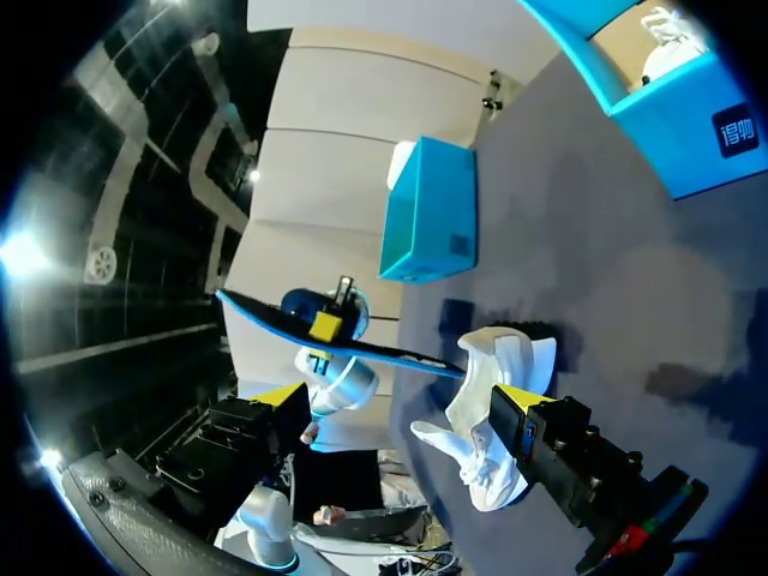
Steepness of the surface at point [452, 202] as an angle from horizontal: 89 degrees
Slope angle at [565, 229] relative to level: 0 degrees
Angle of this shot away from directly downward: 80 degrees
